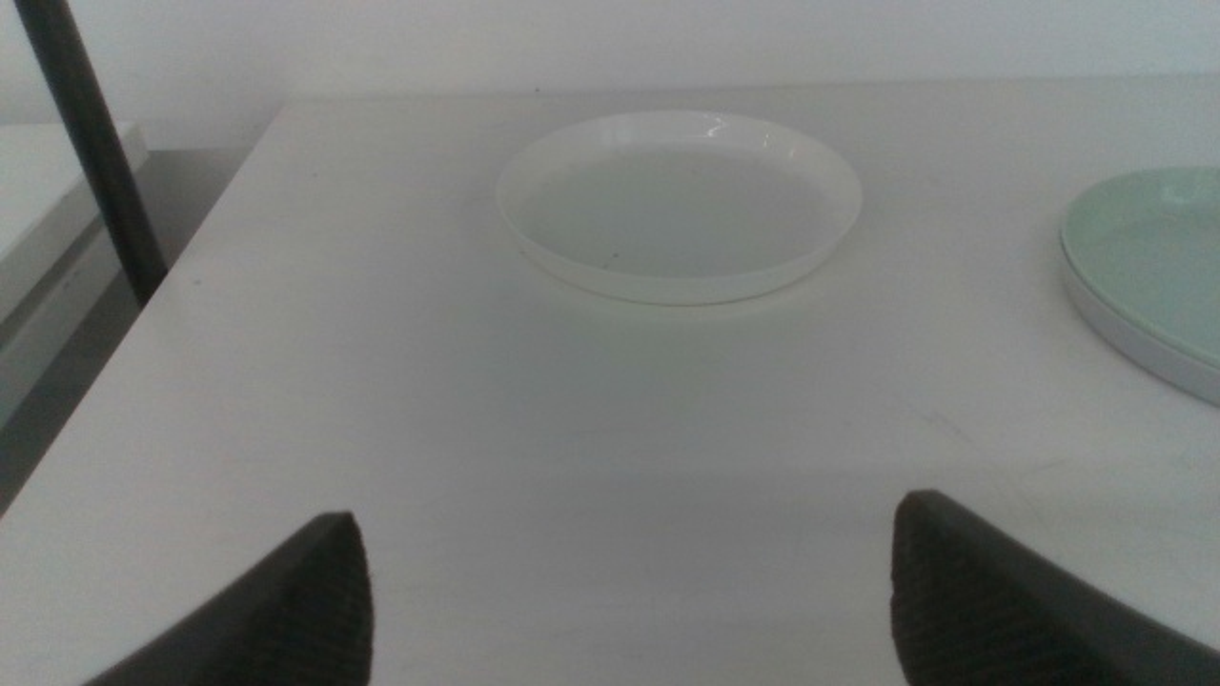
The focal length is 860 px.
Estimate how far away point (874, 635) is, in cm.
25.1
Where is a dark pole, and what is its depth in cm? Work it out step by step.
Pixel: (86, 141)
Endpoints: (76, 154), (118, 137)
Apparent size = √((118 − 76)² + (154 − 137)²) = 45 px
Physical size ≈ 1.9 cm
Distance = focal length × physical size ÷ apparent size = 860 × 1.9 ÷ 45 = 36.3 cm
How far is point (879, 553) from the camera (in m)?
0.276
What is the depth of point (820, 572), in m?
0.270
